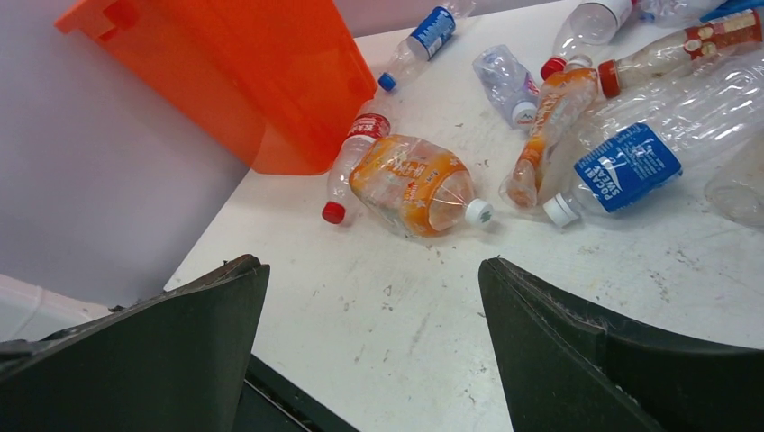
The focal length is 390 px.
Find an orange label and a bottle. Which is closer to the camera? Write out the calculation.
Orange label: at (731, 31), depth ≈ 38.5 cm
Bottle: at (409, 179), depth ≈ 46.5 cm
Comparison: 38.5 < 46.5
Closer: orange label
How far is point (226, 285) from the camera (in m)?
0.11
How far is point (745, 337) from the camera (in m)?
0.29
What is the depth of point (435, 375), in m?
0.39
